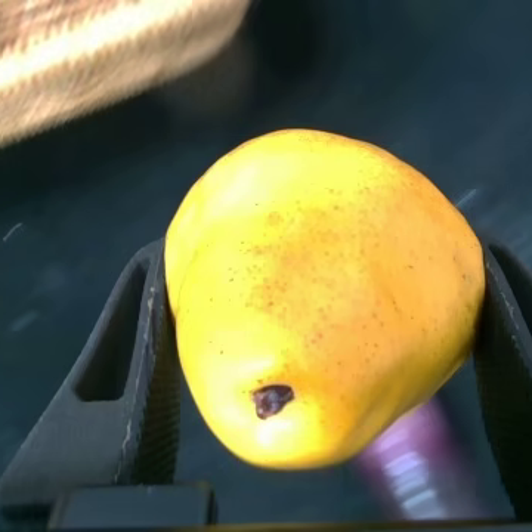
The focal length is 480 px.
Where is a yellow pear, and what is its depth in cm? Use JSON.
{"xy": [324, 256], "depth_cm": 8.6}
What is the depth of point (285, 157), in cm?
10.2
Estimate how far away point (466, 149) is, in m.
0.22
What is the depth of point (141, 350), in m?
0.09
